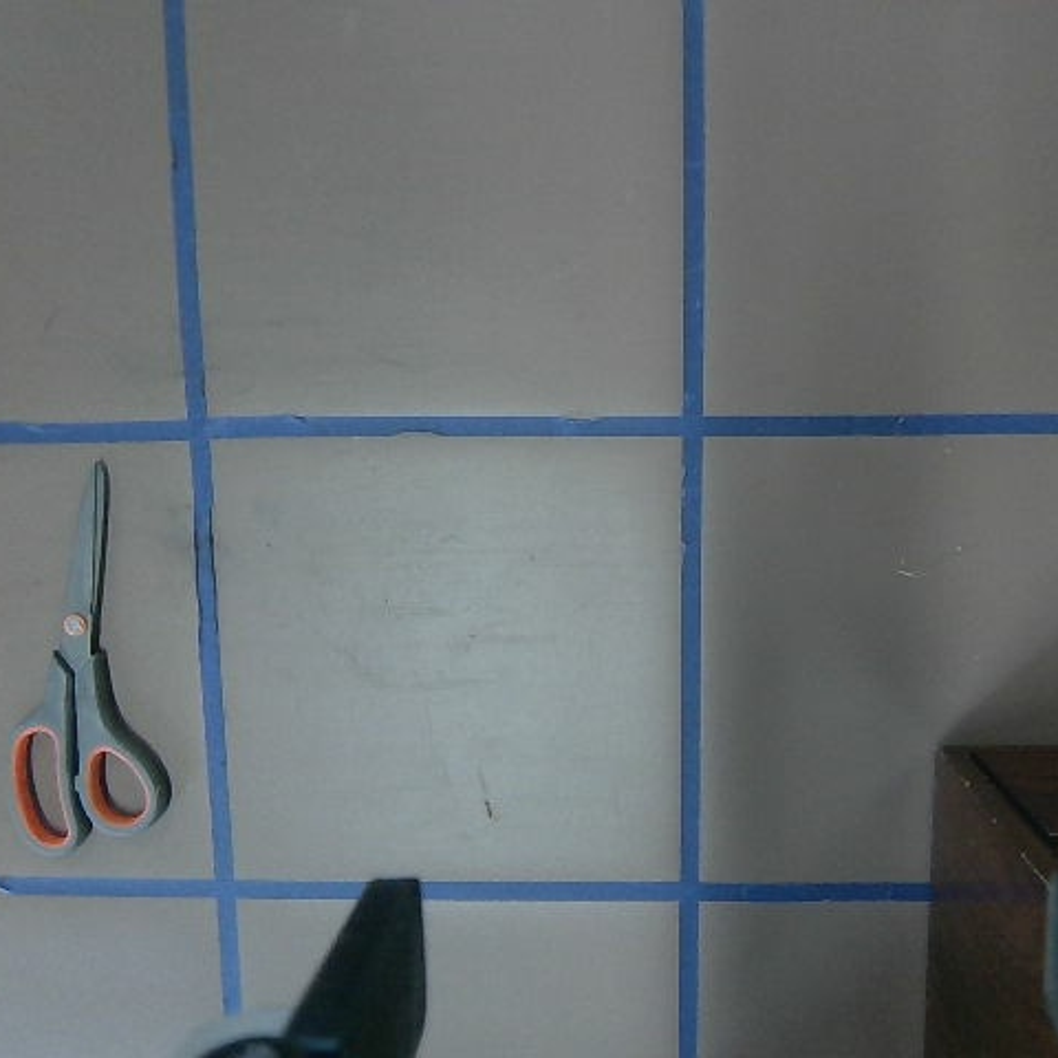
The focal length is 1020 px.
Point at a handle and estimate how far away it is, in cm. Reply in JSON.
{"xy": [54, 825], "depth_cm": 52.8}
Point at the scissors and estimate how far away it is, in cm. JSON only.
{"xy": [73, 732], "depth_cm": 51.8}
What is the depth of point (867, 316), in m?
0.488
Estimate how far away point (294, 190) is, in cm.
48.6
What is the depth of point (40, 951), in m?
0.539
